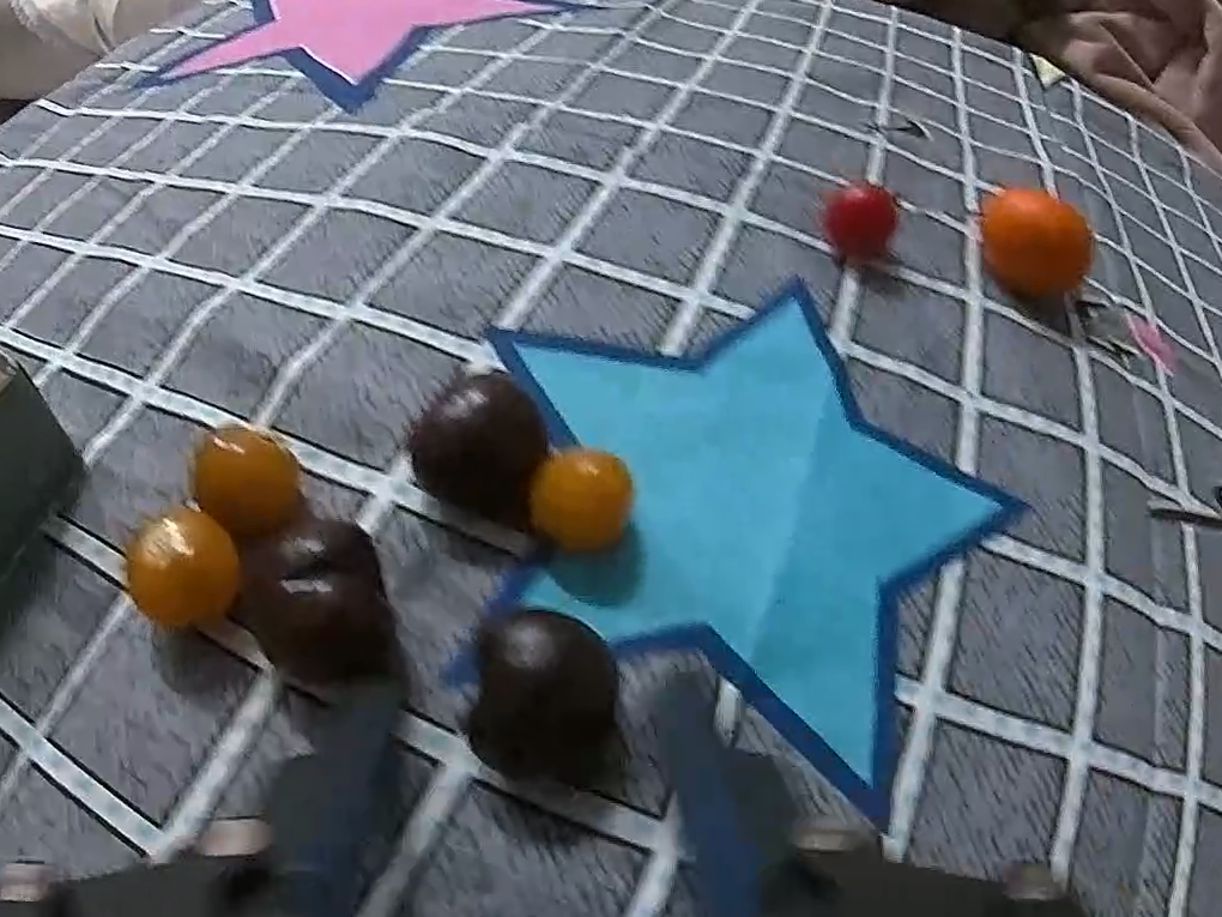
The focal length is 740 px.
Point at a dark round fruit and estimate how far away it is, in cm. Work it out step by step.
Location: (546, 692)
Edges: (474, 688), (617, 706)
Size in pixels = √((617 - 474)² + (706 - 688)²) = 144 px
True size ≈ 2.2 cm
Distance = focal length · true size / size in pixels = 740 · 2.2 / 144 = 11.3 cm
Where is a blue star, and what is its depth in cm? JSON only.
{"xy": [766, 510], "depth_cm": 14.6}
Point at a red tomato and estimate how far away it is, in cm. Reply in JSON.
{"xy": [861, 218], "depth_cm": 18.0}
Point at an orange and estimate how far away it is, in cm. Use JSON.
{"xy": [1035, 242], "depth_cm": 16.9}
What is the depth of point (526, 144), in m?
0.22
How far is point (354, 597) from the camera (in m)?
0.12
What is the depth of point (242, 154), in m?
0.23
